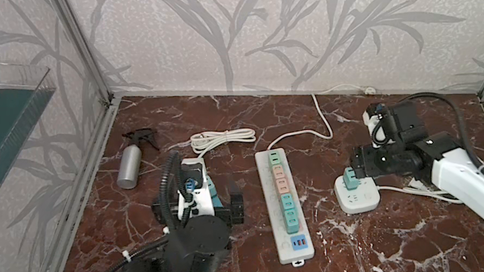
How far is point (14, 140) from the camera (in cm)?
67.7
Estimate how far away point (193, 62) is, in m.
1.205
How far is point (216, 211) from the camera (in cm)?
60.5
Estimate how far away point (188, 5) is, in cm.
105.3
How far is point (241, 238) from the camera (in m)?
0.950
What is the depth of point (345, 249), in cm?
92.9
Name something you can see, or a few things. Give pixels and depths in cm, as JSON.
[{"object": "long white power strip", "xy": [293, 249], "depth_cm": 89.7}, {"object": "silver spray bottle", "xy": [128, 173], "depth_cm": 102.4}]
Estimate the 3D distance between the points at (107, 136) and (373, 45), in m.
0.825
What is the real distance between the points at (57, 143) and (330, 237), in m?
0.738
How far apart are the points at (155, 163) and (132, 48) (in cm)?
34.5
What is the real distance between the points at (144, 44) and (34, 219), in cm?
53.9
